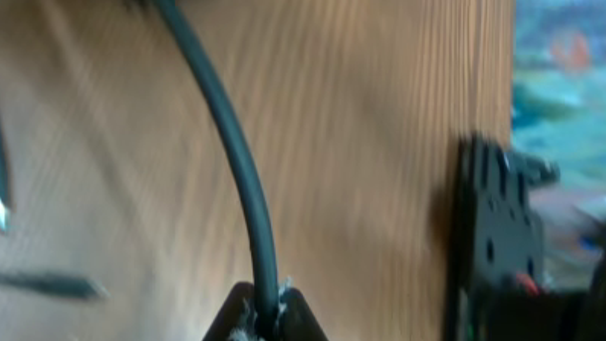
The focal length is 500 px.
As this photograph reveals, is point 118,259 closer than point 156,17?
Yes

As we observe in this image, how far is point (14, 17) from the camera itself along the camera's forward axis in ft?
0.854

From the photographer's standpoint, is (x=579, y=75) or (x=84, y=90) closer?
(x=84, y=90)

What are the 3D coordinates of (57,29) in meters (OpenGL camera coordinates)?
(-0.141, 0.081, -0.271)

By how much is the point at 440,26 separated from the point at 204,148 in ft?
0.850

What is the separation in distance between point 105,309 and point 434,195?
0.246 m

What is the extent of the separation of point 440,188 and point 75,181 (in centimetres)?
26.3

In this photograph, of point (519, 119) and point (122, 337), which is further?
point (519, 119)

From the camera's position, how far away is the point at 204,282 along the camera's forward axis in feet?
0.917

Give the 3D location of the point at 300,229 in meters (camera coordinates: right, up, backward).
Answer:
(-0.002, -0.037, -0.319)

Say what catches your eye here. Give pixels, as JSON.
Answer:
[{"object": "thin black cable", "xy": [227, 134]}]

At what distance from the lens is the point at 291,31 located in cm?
35.6

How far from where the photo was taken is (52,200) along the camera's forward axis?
0.249 m

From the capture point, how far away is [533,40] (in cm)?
89.1

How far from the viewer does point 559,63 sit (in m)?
0.932

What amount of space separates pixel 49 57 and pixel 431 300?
0.959 feet

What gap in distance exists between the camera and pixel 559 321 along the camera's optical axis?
280 mm

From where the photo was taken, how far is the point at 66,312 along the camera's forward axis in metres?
0.241
